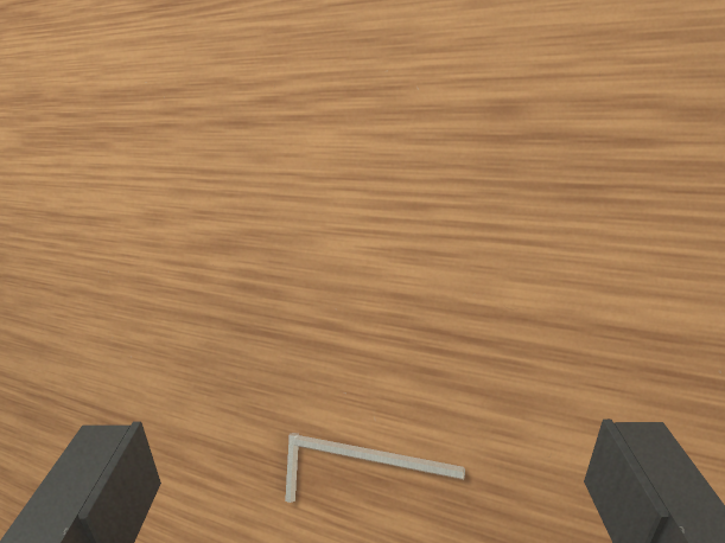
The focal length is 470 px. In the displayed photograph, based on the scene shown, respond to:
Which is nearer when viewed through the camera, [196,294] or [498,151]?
[498,151]

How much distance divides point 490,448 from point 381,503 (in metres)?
0.057

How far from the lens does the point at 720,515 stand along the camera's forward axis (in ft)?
0.262

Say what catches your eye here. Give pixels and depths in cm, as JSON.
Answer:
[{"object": "hex key", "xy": [363, 455], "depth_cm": 21.2}]

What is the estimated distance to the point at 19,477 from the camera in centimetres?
30.6

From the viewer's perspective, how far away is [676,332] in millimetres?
173

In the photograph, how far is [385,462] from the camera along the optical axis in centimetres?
20.8

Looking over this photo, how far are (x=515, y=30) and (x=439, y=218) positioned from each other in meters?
0.086

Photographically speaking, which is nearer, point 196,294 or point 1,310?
point 196,294

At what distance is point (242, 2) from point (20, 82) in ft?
0.604

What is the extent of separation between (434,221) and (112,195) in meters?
0.201

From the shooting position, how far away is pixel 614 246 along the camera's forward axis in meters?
0.183

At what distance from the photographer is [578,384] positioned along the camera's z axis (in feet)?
0.606

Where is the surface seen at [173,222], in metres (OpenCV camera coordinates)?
(-0.107, -0.028, 0.268)

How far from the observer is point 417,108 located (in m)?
0.217

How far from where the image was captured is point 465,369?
7.94 inches

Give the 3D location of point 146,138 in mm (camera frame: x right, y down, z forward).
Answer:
(-127, -79, 280)
